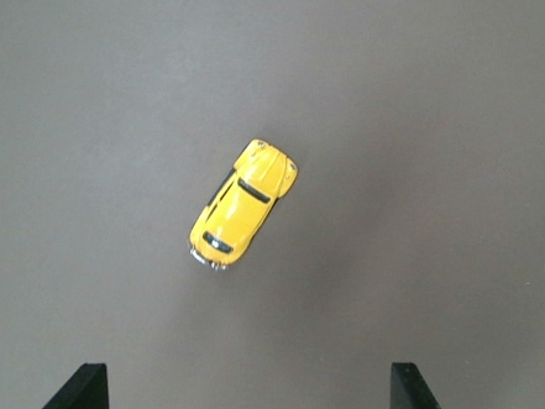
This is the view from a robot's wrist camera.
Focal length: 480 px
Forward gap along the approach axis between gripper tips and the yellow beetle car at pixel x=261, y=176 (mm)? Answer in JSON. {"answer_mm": 220}
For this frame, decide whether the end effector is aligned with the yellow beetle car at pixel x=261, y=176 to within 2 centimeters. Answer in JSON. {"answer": false}
